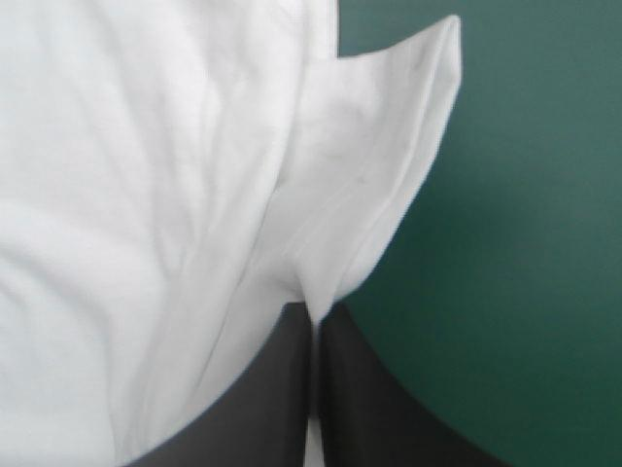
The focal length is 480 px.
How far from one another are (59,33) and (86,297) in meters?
0.099

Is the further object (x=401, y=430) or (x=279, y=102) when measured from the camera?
(x=279, y=102)

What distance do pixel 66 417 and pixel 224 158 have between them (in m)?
0.141

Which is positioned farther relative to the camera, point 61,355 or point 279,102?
point 61,355

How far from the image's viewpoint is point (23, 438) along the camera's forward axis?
0.218 meters

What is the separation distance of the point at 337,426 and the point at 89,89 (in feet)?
0.513

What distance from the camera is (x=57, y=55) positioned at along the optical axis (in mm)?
175

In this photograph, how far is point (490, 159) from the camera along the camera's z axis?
0.161 m

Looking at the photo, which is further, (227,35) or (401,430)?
(227,35)

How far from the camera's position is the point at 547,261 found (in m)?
0.167

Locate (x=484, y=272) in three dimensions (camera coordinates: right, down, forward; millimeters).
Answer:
(62, 22, 172)

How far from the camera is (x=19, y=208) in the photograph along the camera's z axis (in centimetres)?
18.5

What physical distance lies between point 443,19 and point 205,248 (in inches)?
4.38

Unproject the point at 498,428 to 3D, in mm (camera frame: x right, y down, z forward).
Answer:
(73, 84, 188)

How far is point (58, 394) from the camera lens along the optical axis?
211 mm

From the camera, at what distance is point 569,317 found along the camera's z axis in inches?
6.72

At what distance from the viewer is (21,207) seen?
18.5 cm
